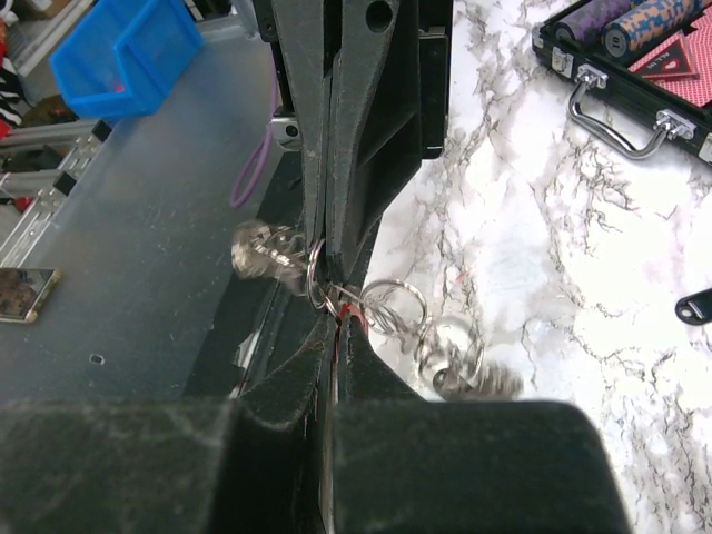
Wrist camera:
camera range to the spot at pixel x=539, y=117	456 millimetres.
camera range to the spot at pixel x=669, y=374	298 millimetres.
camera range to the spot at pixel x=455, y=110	501 millimetres.
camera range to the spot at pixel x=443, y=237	417 millimetres.
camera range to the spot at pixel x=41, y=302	557 millimetres.
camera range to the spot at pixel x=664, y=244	344 millimetres.
